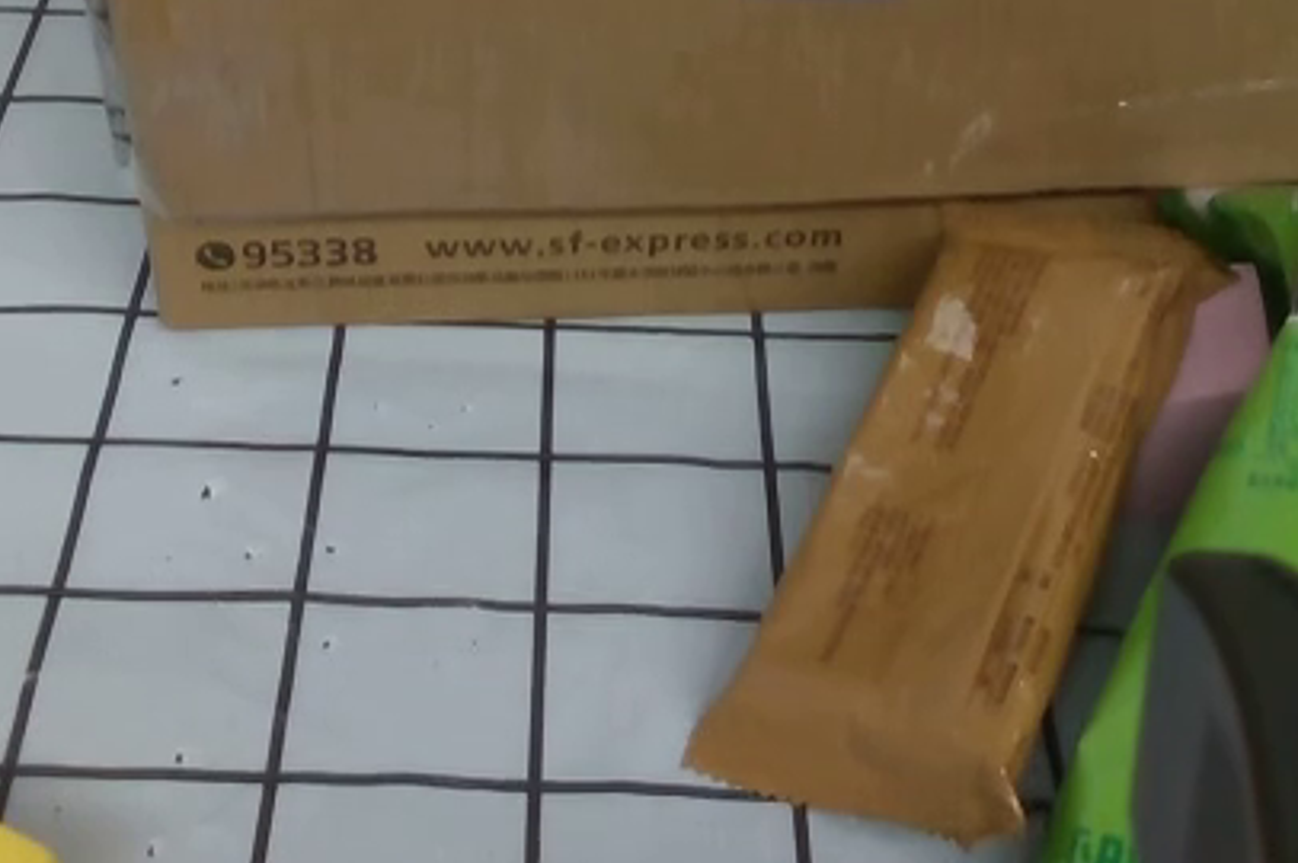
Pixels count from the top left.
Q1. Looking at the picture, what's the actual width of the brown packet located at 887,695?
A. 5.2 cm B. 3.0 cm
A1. A

